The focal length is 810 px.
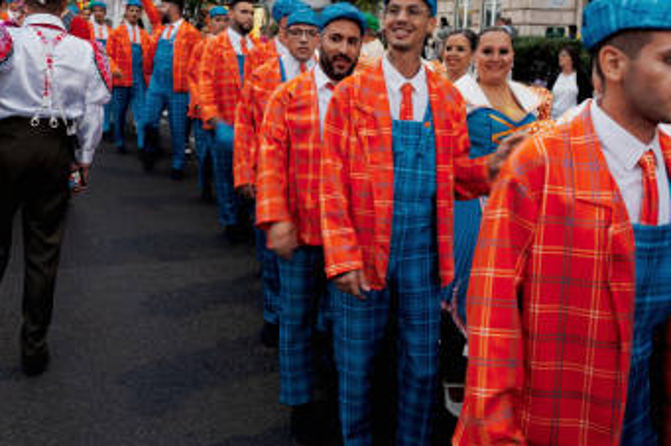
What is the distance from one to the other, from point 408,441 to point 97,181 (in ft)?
22.8

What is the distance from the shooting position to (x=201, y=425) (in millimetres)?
3689

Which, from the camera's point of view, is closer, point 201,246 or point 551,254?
point 551,254

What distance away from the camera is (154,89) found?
9.89m

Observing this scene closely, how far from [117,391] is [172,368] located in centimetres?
38

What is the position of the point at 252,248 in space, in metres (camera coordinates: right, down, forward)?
(-0.70, 0.21, 6.77)

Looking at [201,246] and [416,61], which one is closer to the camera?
[416,61]

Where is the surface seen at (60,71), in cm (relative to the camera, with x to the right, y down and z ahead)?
(-139, -76, 396)

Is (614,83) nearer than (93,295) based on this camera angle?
Yes

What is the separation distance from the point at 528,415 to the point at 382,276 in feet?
3.26

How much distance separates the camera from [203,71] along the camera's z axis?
719cm

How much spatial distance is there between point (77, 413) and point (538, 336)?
2476mm

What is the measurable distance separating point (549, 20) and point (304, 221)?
755 inches

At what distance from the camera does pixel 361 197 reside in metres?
2.95

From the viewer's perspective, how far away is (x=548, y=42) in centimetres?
1592

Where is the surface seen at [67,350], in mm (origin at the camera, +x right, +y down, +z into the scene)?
(-1467, 696, 4440)

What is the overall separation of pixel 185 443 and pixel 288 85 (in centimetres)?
159

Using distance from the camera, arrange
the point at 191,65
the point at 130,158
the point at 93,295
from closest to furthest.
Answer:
the point at 93,295, the point at 191,65, the point at 130,158

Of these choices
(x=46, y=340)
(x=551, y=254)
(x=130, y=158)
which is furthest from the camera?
(x=130, y=158)

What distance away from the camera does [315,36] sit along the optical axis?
18.5ft

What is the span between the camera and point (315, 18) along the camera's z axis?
18.8 feet

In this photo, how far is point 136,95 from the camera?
11.4 meters

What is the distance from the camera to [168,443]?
351 centimetres
